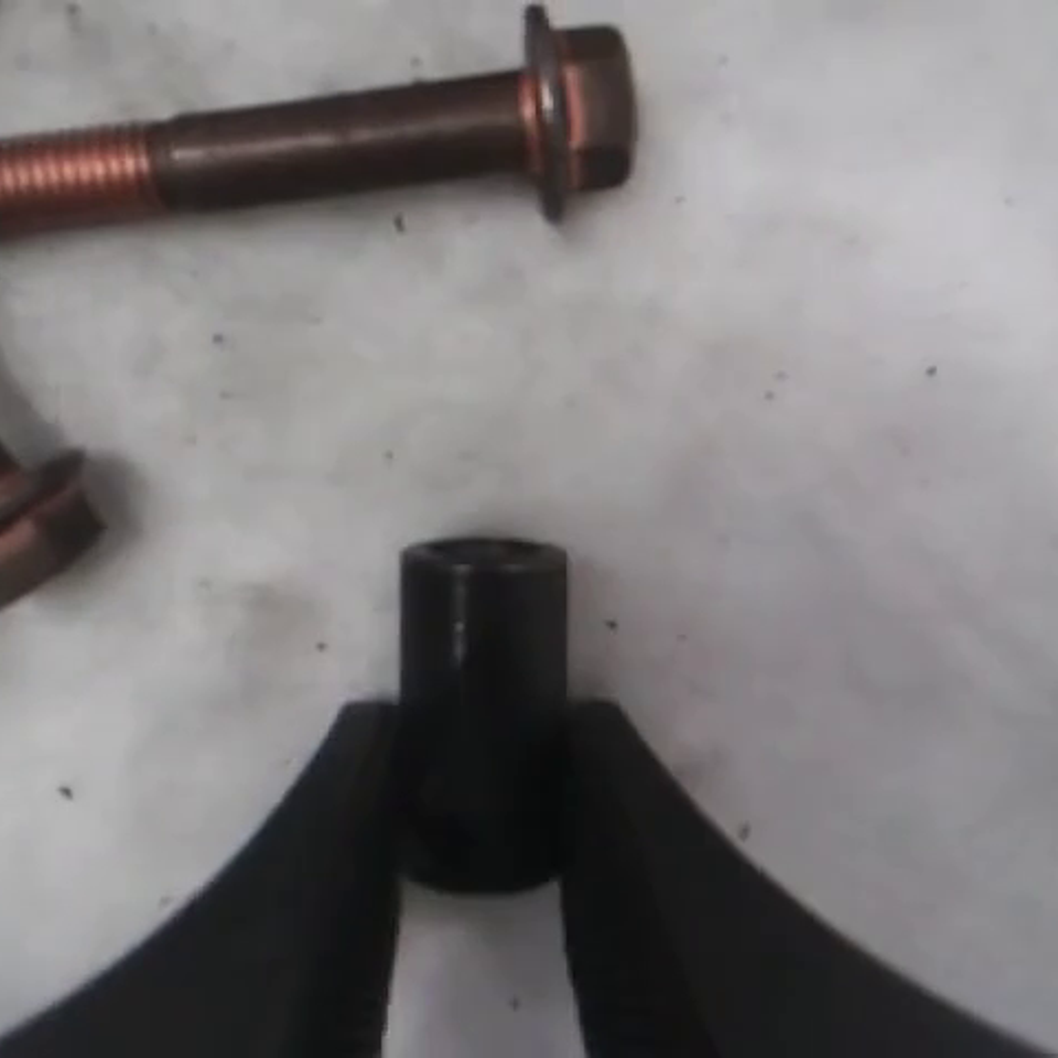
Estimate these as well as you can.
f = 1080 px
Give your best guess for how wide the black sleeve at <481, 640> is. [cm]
1.7 cm
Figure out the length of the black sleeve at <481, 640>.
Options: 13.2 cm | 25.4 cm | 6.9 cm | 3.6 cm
3.6 cm
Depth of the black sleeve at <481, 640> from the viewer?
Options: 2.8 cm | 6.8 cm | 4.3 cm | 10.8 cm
10.8 cm
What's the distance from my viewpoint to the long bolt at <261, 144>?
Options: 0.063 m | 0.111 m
0.111 m
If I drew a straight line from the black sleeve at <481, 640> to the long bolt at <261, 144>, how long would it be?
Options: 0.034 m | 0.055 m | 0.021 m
0.055 m
